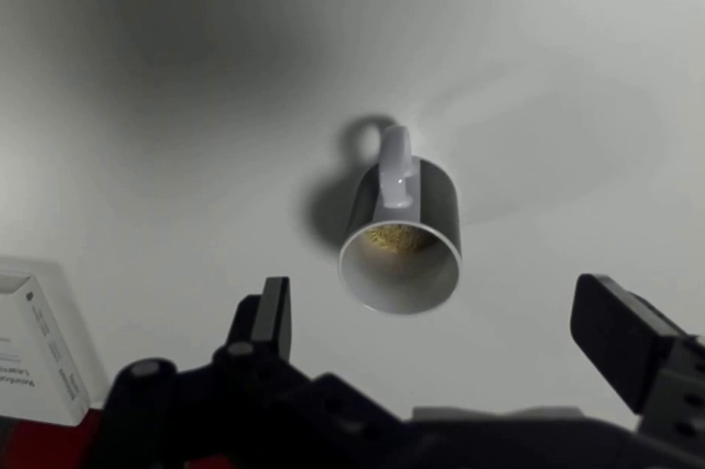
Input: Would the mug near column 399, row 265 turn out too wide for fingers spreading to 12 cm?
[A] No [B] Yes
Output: A
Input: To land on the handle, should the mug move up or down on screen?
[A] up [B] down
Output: A
